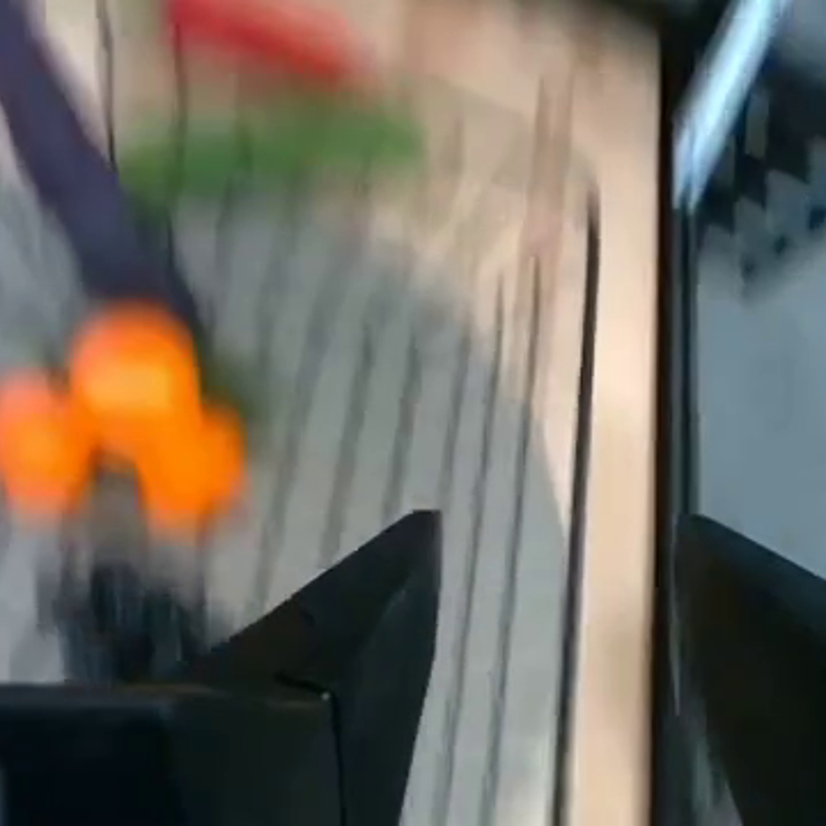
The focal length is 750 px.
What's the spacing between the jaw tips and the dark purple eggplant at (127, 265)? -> around 24.5 centimeters
